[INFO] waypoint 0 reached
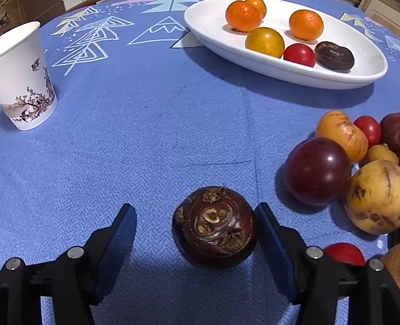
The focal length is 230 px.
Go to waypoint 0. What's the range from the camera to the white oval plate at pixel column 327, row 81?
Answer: approx. 6.0 in
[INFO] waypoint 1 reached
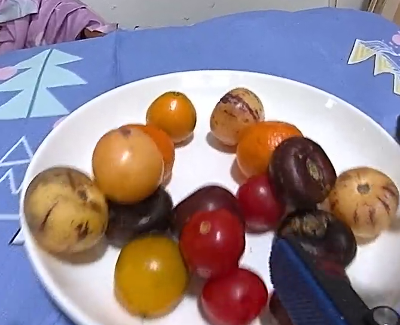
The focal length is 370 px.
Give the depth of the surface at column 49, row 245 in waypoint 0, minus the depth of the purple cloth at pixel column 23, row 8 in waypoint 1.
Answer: -27.1 in
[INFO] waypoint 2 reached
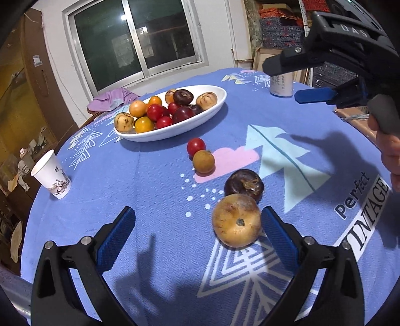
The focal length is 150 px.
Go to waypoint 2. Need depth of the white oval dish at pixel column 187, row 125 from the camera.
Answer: approx. 9.1 in
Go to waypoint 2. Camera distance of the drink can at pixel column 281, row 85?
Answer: approx. 11.9 in
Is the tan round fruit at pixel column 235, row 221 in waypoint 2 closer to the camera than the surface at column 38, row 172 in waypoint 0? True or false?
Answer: true
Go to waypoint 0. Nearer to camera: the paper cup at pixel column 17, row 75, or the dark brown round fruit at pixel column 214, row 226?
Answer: the dark brown round fruit
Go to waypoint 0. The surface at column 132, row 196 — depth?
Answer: approx. 5.1 in
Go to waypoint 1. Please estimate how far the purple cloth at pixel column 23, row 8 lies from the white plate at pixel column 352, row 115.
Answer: approx. 33.2 in
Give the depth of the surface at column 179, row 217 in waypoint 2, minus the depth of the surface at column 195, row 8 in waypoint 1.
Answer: -43.1 in
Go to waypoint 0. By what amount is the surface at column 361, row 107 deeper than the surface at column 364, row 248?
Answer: approx. 2.9 in
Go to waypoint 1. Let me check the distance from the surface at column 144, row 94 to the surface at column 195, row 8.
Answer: approx. 42.3 in
